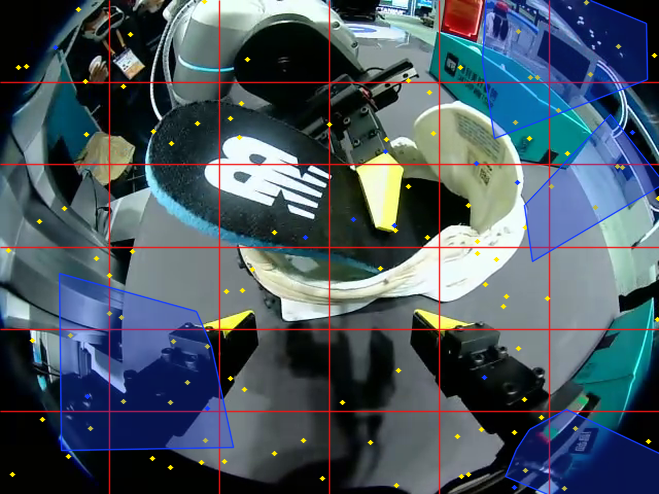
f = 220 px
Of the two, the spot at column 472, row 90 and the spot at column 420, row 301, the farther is the spot at column 472, row 90.
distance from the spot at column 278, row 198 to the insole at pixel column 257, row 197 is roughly 8 mm
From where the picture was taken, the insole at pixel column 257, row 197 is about 63 mm away.
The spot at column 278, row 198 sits 69 mm from the camera.
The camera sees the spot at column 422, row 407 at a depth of 145 mm.
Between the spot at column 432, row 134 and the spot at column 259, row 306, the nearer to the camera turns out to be the spot at column 432, row 134.
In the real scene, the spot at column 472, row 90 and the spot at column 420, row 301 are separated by 432 mm, point to point.
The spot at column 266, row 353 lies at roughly 176 mm from the camera.
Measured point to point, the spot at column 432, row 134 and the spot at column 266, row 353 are 220 mm apart.
